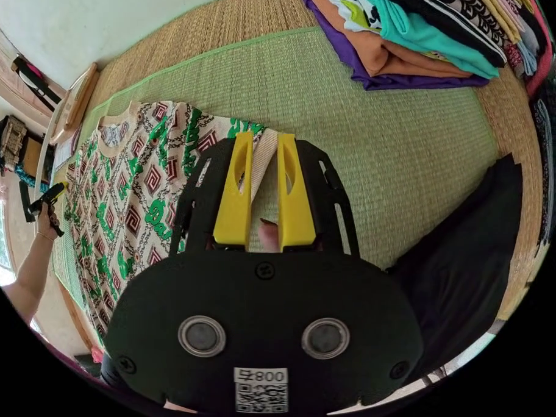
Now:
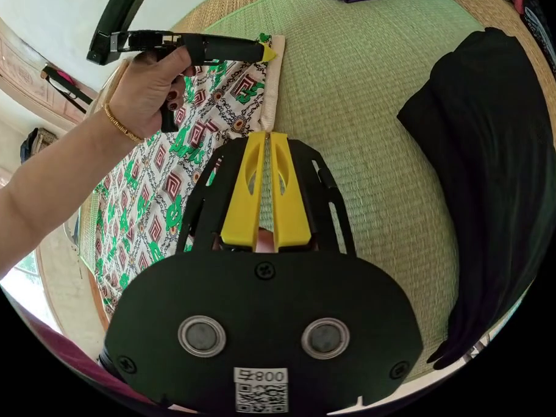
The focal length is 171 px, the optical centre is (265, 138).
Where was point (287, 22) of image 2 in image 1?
[286, 101]
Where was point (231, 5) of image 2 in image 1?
[218, 32]
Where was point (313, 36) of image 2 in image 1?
[317, 139]
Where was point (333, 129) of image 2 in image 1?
hidden
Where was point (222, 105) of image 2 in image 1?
hidden
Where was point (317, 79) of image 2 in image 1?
hidden
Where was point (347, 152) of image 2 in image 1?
hidden
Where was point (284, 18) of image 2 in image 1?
[284, 88]
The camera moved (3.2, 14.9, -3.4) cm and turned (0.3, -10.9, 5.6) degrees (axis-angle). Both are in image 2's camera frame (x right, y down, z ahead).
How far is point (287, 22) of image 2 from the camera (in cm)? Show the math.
Match in image 1: (286, 101)
Lens distortion: too large to triangulate
Estimated depth ≈ 27.0 cm
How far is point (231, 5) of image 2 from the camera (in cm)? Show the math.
Match in image 1: (218, 32)
Lens distortion: too large to triangulate
Estimated depth ≈ 40.4 cm
